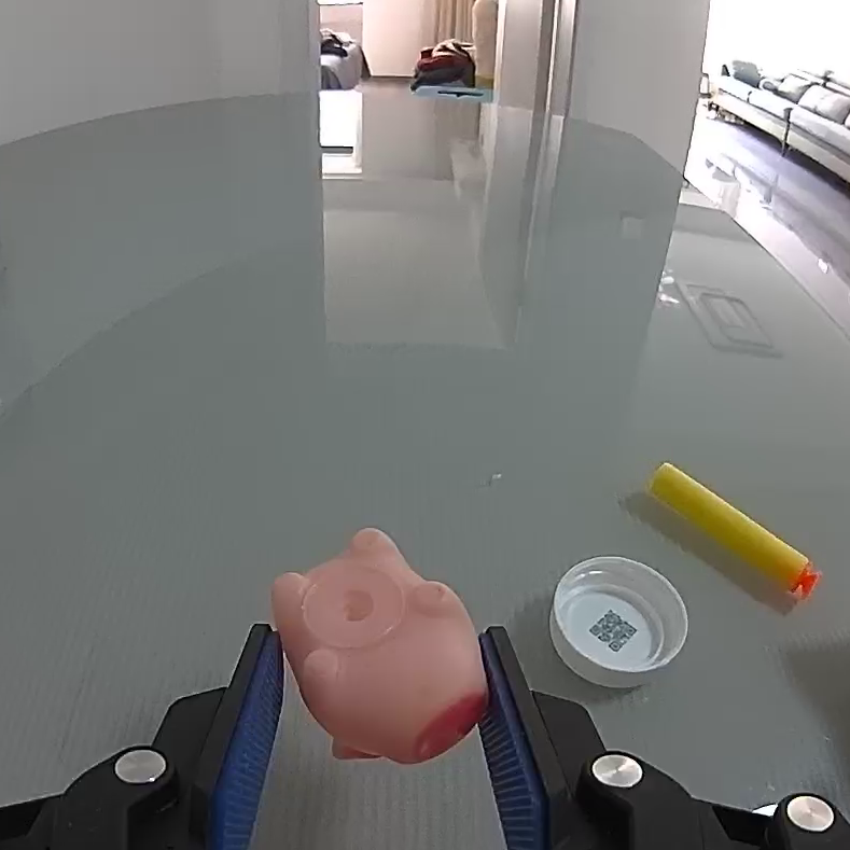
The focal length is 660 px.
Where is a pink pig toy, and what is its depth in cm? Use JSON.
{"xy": [373, 671], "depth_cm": 10.2}
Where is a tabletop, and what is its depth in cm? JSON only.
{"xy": [163, 404], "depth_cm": 26.6}
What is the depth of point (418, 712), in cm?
9.8
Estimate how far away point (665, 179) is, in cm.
55.3
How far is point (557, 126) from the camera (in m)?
0.69
